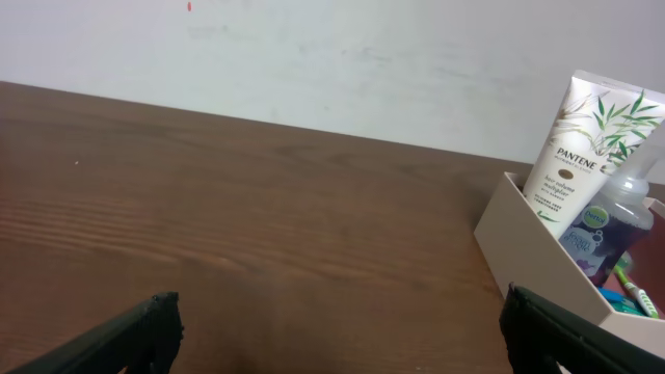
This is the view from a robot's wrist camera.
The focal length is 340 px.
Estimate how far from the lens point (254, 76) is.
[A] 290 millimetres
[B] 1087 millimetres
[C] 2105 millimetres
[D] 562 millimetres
[D]
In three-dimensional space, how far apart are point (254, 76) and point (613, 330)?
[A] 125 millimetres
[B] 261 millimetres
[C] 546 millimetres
[C]
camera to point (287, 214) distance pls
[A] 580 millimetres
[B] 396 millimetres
[B]
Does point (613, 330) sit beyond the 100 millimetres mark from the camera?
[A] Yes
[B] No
[A]
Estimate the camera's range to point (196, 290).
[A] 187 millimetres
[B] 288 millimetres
[B]
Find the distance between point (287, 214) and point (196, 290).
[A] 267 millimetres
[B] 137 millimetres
[B]
